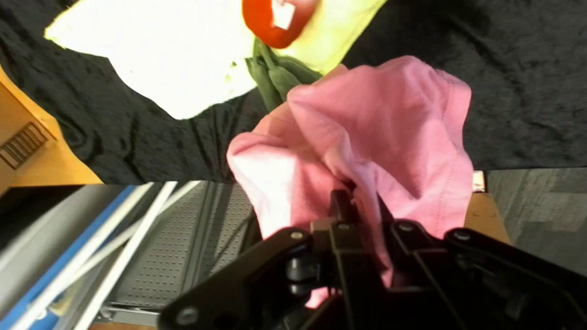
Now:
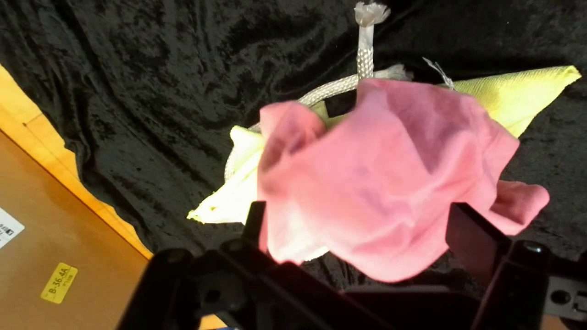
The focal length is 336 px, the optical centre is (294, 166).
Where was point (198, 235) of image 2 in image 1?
[73, 79]
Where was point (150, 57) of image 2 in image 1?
out of view
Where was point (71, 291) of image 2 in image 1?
out of view
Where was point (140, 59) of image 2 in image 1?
out of view
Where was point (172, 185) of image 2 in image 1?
[42, 13]
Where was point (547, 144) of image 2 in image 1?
[387, 45]
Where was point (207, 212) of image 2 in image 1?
[67, 34]
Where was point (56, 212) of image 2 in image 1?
out of view
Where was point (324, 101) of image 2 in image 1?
out of view
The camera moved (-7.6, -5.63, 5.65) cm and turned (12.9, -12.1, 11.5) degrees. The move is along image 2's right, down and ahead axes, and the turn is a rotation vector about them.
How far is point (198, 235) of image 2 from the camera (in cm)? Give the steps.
Same point in image 1: (73, 79)
Lens distortion: small
With the camera's turn undone = (73, 79) rotated by (-12.9, 12.1, -11.5) degrees = (162, 194)
Disparity in y = 194 − 235 = -41 px
Pixels from centre = 194 − 166 = 28 px
Depth = (focal length × move down − pixels from centre × move ahead) ÷ disparity = (336 × (-5.63) − 28 × 5.65) ÷ (-41) = (-1891.68 − 158.2) ÷ (-41) = -2049.88 ÷ (-41) = 50.0 cm
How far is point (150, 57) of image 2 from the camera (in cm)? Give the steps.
Same point in image 1: out of view, so can't triangulate
Estimated depth ≈ 35.9 cm
